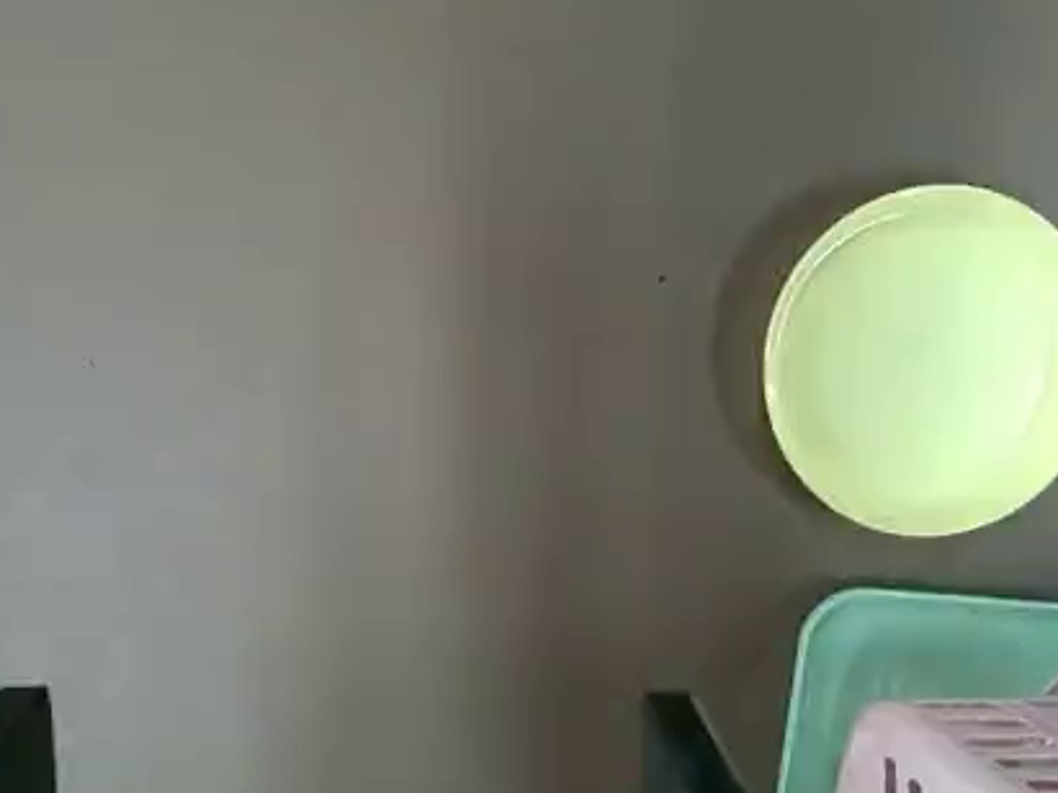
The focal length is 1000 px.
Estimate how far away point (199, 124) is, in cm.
50.8
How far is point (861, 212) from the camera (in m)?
0.510
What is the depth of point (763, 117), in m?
0.519
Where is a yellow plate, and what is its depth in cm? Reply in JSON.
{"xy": [935, 330], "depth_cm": 53.2}
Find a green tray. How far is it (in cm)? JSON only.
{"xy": [873, 644], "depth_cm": 54.9}
